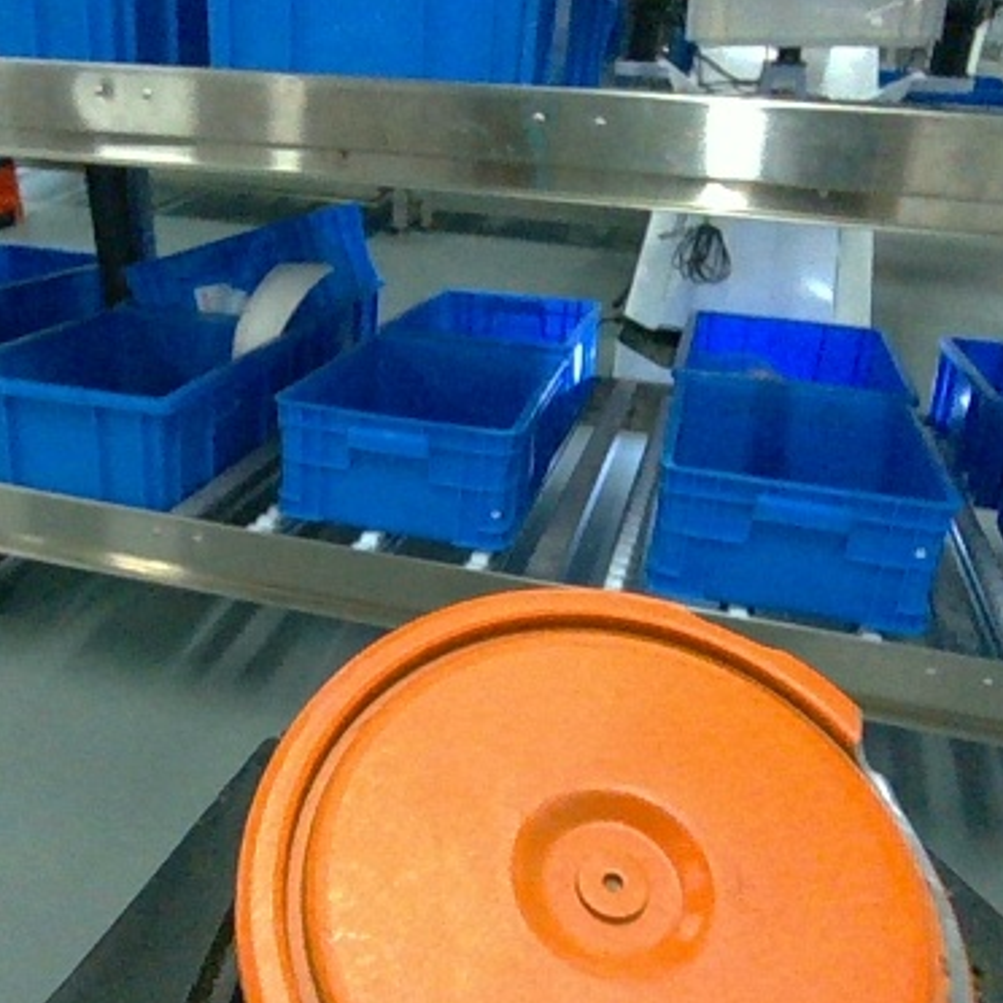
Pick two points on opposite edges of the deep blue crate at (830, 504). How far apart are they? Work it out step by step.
True size ≈ 31.9 cm
Opposite edges: (662, 476), (949, 524)
Size in pixels = √((949 - 662)² + (524 - 476)²) = 291 px
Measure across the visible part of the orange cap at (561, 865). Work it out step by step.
True size ≈ 4.1 cm
Opposite edges: (241, 865), (918, 865)
Size in pixels = 918 - 241 = 677 px
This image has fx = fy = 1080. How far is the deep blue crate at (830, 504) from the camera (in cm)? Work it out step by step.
Depth = focal length · true size / size in pixels = 1080 · 31.9 / 291 = 118.4 cm
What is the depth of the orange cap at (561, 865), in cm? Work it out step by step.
Depth = focal length · true size / size in pixels = 1080 · 4.1 / 677 = 6.5 cm
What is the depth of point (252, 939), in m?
0.064
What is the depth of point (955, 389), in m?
1.824
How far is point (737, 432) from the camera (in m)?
1.636
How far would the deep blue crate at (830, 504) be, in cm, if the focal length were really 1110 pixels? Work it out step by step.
Depth = focal length · true size / size in pixels = 1110 · 31.9 / 291 = 121.7 cm
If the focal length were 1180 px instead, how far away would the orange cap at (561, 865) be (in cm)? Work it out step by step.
Depth = focal length · true size / size in pixels = 1180 · 4.1 / 677 = 7.1 cm
